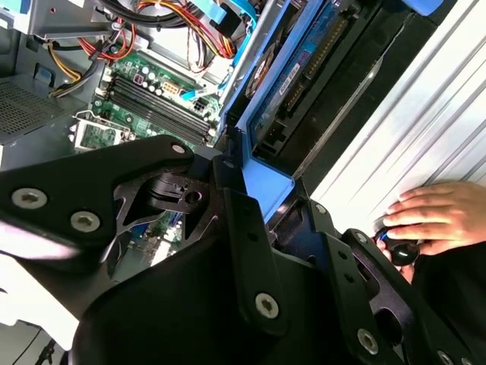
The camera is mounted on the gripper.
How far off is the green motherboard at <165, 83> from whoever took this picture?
0.360 m
